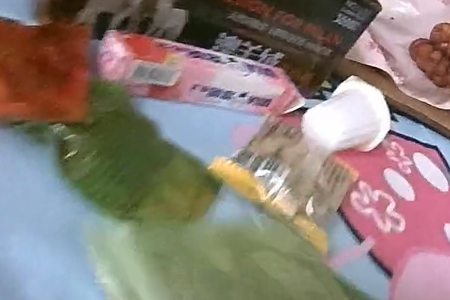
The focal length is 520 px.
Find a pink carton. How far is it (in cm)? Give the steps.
Pixel: (195, 75)
Edges: (192, 104), (205, 50)
Apparent span = √((205 - 192)² + (104 - 50)²) = 56 px
True span ≈ 2.9 cm
Depth = focal length · true span / apparent span = 520 · 2.9 / 56 = 26.9 cm
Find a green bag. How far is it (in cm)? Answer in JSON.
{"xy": [127, 162], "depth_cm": 20.0}
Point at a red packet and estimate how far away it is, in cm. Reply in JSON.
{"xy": [8, 63], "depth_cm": 19.2}
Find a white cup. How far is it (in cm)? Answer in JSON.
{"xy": [346, 119], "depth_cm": 30.3}
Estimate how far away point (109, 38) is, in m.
0.227
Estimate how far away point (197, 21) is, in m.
0.272
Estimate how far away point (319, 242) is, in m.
0.230
